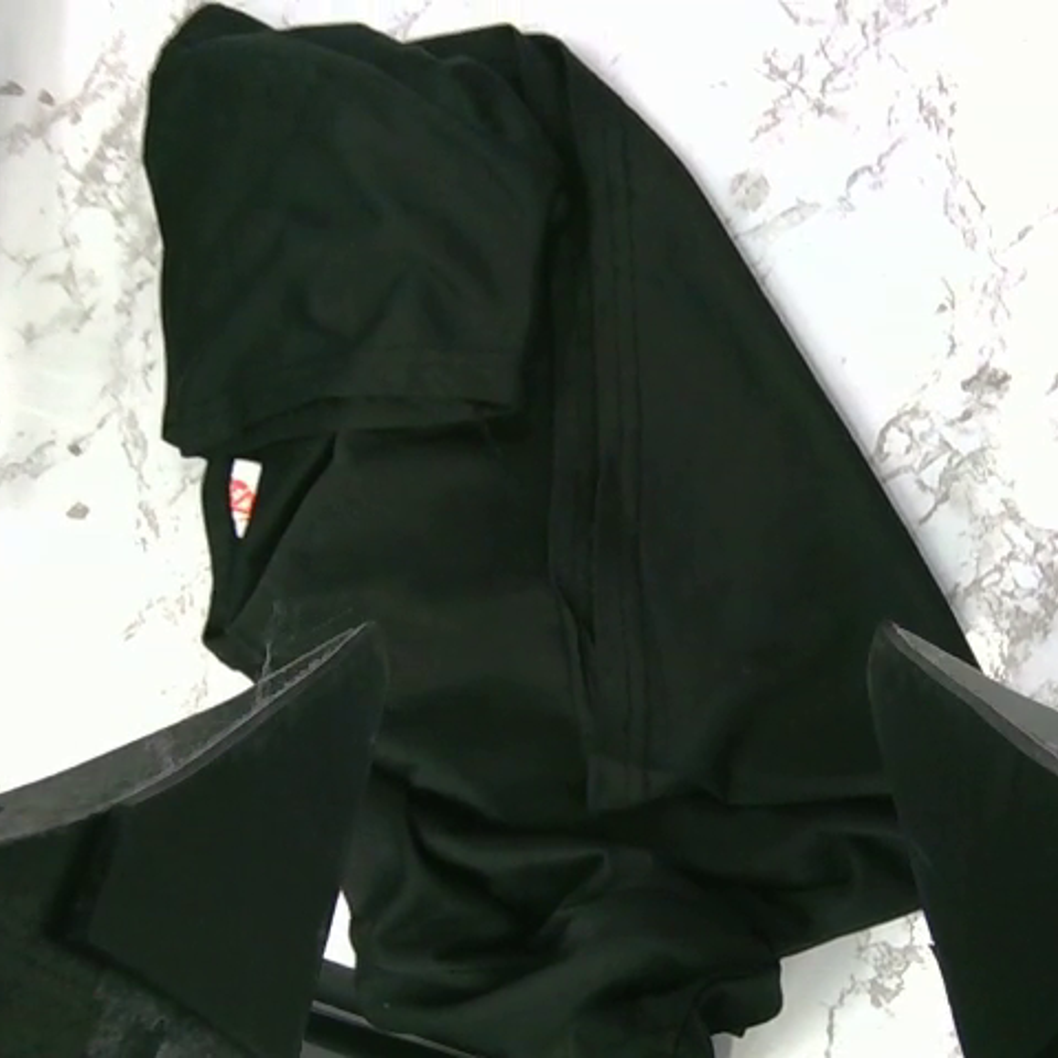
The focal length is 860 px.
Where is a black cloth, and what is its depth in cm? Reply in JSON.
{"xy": [543, 435], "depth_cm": 28.1}
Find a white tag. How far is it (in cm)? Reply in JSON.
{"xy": [245, 474], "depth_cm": 30.8}
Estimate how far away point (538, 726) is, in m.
0.271
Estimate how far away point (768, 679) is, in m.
0.258
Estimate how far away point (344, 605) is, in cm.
28.0
